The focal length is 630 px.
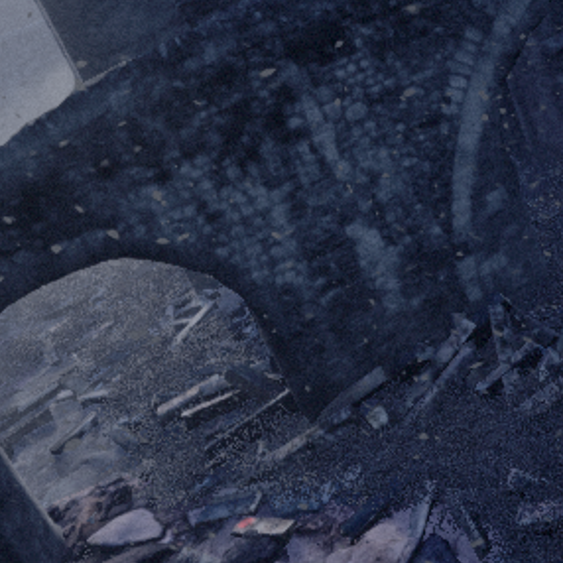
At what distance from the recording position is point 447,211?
6.73m

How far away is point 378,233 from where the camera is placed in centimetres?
658

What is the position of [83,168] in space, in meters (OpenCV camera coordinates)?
(-1.71, -1.04, 5.74)

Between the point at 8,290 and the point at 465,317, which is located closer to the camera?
the point at 8,290

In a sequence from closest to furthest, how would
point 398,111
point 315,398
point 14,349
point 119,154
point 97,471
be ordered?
point 119,154 < point 398,111 < point 315,398 < point 97,471 < point 14,349

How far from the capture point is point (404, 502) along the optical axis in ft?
19.3

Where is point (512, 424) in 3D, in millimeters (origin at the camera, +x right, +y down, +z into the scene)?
(2122, 1266, 5722)

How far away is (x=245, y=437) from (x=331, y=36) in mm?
4362

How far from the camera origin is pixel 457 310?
7094 millimetres

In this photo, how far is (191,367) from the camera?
32.1 feet

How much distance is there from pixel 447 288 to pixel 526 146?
5.95 meters

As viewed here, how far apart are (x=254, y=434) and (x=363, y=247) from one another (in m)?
2.47

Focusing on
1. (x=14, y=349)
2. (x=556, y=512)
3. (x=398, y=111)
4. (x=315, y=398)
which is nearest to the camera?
(x=556, y=512)

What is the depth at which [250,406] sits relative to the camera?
801 centimetres

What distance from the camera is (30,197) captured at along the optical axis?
5714mm

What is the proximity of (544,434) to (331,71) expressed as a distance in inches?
149

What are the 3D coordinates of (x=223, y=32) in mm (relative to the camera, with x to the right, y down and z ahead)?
(-530, -2355, 5756)

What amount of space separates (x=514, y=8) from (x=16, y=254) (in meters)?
5.47

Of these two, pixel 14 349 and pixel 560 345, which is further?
pixel 14 349

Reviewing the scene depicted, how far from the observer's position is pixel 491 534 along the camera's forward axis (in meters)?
5.01

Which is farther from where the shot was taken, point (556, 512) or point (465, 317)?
point (465, 317)

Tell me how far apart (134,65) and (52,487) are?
5808 mm

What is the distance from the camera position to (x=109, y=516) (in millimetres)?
7759
